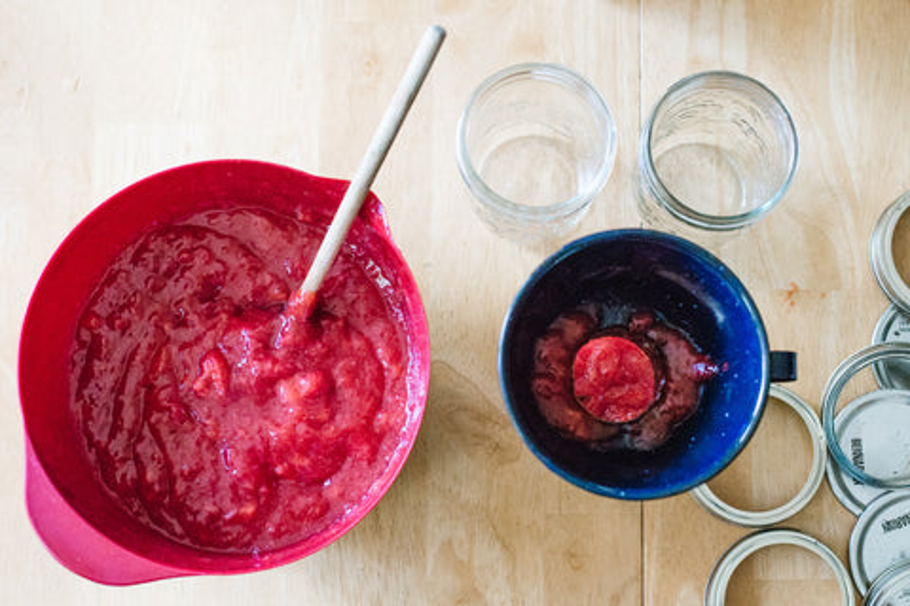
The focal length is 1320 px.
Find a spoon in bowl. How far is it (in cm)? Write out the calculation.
Pixel: (364, 173)
Edge pixels: (292, 317), (436, 25)
Apparent span = √((436 - 292)² + (317 - 25)²) = 326 px
Real span ≈ 17.8 cm
Depth = focal length · real span / apparent span = 1320 · 17.8 / 326 = 72.1 cm
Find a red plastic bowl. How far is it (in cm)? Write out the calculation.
Pixel: (50, 374)
Edge pixels: (54, 552), (300, 173)
Apparent span = √((300 - 54)² + (552 - 173)²) = 452 px
Real span ≈ 26.2 cm
Depth = focal length · real span / apparent span = 1320 · 26.2 / 452 = 76.5 cm
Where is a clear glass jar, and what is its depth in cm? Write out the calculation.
Pixel: (535, 150)
Edge pixels: (524, 241), (545, 63)
Apparent span = √((545 - 524)² + (241 - 63)²) = 179 px
Real span ≈ 11.7 cm
Depth = focal length · real span / apparent span = 1320 · 11.7 / 179 = 86.3 cm
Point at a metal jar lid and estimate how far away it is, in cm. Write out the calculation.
Pixel: (799, 497)
Edge pixels: (734, 523), (818, 417)
Apparent span = √((818 - 734)² + (523 - 417)²) = 135 px
Real span ≈ 8.5 cm
Depth = focal length · real span / apparent span = 1320 · 8.5 / 135 = 83.1 cm
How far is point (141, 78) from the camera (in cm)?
85.9
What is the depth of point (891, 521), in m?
0.850
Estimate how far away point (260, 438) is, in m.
0.775
